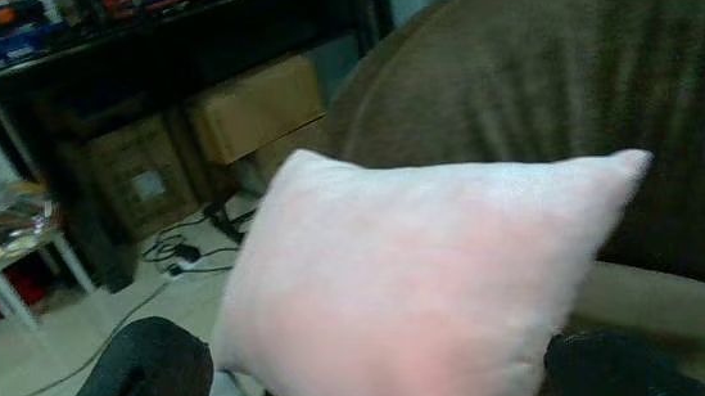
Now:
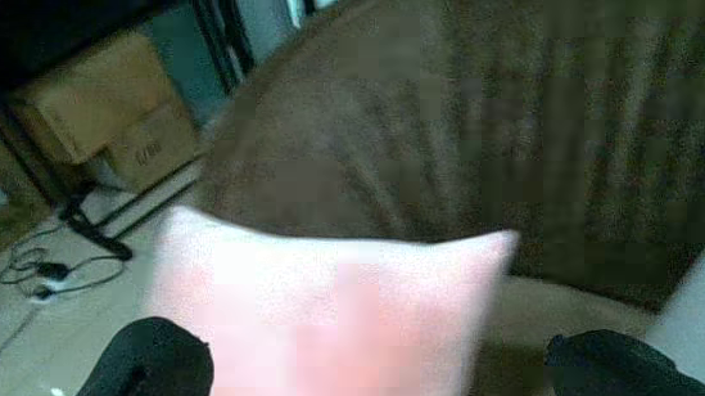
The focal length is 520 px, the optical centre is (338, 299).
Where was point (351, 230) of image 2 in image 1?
hidden
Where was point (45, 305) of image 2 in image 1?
[175, 280]
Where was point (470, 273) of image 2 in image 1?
[592, 185]
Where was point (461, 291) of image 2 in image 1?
[578, 206]
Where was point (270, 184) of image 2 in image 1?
[391, 130]
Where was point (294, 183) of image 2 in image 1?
[416, 132]
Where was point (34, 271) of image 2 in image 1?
[172, 253]
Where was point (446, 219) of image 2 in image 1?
hidden
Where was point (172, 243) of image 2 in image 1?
[287, 172]
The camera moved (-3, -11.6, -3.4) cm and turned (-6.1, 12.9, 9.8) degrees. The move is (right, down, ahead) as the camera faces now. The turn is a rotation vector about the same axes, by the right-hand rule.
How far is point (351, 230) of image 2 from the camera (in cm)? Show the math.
Match in image 1: hidden, so can't triangulate
Estimated depth ≈ 63.8 cm
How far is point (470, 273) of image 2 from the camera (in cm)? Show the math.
Match in image 1: (592, 185)
Lens distortion: small
Without the rotation = (592, 185) rotated by (6.1, -12.9, -9.8) degrees = (439, 106)
Shift in y = 106 - 273 = -167 px
Pixels from centre = 106 - 299 = -193 px
Depth = (focal length * move down - pixels from centre * move ahead) / shift = (520 * (-11.6) - (-193) * (-3.4)) / (-167) = (-6032 - 656.2) / (-167) = -6688.2 / (-167) = 40.0 cm
